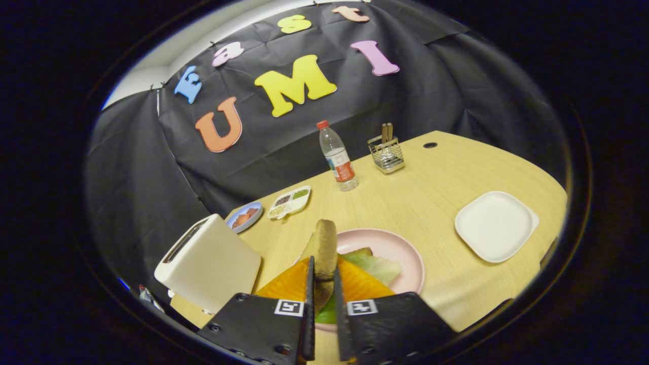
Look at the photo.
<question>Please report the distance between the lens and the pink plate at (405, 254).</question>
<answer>Somewhere near 19.3 centimeters.</answer>
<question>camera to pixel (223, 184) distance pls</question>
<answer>Pixel (223, 184) sits about 84.3 centimeters away.</answer>
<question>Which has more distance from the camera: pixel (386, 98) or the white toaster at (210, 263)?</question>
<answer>I'd go with pixel (386, 98).</answer>
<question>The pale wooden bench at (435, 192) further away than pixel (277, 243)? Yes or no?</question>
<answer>No</answer>
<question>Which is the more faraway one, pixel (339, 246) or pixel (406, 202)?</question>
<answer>Pixel (406, 202) is the more distant one.</answer>
